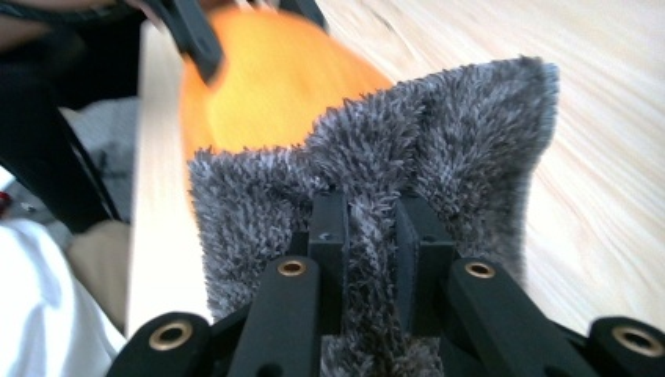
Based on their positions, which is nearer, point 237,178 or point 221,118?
point 237,178

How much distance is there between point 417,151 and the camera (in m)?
0.089

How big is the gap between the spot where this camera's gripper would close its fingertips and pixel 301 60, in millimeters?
73

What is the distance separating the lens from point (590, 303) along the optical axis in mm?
162

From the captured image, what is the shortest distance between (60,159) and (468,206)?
0.476m

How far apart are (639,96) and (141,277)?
0.363 metres

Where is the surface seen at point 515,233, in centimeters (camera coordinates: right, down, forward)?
(5.8, 1.4, 10.7)

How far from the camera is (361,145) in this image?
86 millimetres

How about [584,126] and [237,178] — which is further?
[584,126]

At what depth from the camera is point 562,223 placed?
0.627 ft

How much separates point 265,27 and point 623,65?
0.294m

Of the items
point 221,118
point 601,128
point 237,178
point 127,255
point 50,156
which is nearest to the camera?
point 237,178

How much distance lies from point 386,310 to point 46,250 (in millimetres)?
345

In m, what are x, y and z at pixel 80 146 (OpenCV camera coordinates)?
(-0.311, -0.053, 0.418)

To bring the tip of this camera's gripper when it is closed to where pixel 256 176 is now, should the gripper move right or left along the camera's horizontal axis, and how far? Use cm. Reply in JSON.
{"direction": "left", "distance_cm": 2.8}

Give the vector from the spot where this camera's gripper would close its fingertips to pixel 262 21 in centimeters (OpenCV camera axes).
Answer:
(-4.0, -8.3, 3.9)

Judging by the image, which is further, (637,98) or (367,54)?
(367,54)

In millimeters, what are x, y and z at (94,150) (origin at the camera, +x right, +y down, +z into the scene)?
(-996, -168, 1422)

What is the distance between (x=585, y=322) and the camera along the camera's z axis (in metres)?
0.158

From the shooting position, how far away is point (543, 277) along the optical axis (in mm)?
173

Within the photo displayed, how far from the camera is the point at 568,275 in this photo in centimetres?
17.2

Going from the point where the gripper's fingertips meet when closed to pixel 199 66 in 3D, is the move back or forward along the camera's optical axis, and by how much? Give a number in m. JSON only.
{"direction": "forward", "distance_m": 0.024}

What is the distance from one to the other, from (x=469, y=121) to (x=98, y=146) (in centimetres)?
170.3

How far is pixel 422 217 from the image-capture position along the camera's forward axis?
0.080m

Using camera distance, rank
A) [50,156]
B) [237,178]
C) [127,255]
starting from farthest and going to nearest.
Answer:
[50,156] → [127,255] → [237,178]

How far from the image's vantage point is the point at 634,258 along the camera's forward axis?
17.4cm

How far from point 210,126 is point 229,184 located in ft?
0.179
